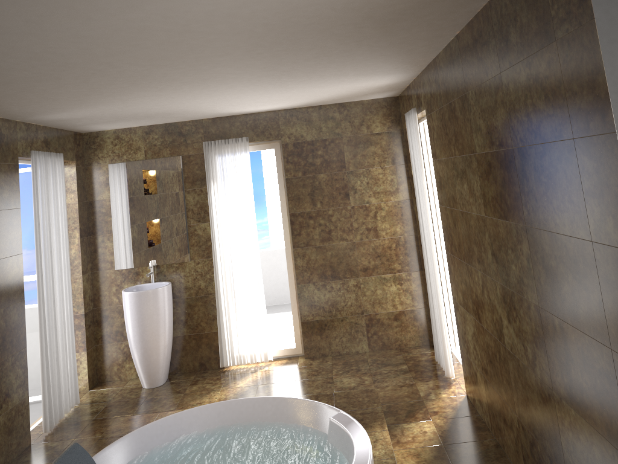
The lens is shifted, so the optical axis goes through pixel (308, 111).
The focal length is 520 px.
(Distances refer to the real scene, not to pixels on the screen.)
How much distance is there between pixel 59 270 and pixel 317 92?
2.77 metres

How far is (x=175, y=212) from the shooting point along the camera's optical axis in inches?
211

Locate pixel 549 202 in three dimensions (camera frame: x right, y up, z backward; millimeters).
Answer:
(971, -366, -2106)

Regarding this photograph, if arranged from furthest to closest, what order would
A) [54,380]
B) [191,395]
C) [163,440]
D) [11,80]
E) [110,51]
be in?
[191,395] → [54,380] → [163,440] → [11,80] → [110,51]

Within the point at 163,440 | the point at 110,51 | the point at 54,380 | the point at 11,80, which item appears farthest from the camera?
the point at 54,380

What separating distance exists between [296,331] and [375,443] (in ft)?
7.21

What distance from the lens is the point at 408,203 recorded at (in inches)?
210

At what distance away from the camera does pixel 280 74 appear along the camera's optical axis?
144 inches

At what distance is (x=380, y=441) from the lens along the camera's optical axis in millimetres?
3187

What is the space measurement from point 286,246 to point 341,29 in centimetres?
325

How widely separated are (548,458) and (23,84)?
3.40 meters

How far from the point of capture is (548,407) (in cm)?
236

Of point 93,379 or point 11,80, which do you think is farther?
point 93,379

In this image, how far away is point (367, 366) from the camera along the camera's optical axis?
4.77 m

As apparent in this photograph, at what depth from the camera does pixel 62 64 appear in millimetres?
2775

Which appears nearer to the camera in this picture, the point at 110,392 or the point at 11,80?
the point at 11,80

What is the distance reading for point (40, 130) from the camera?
4.64 meters

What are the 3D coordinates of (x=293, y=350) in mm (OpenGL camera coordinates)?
(-155, -2404, -5269)

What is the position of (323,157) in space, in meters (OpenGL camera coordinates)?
(0.15, -0.47, -5.40)

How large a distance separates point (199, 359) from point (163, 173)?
1.88 meters

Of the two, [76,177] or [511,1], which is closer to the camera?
[511,1]

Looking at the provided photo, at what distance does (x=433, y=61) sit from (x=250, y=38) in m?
1.62

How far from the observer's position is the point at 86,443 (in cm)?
388
